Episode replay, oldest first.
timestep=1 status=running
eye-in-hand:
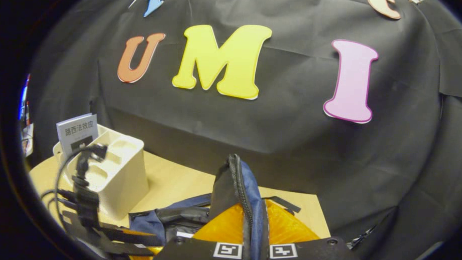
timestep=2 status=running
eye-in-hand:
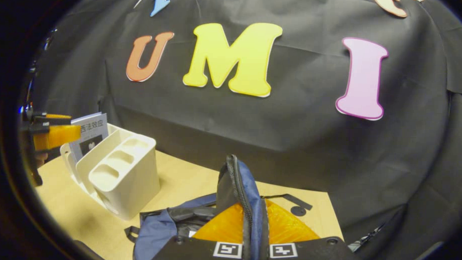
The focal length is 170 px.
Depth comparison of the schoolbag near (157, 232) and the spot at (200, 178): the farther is the spot at (200, 178).
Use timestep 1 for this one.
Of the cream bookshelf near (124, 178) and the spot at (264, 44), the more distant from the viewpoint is the spot at (264, 44).
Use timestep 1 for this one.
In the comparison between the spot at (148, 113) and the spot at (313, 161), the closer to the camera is the spot at (313, 161).
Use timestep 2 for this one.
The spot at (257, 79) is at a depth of 50 centimetres.
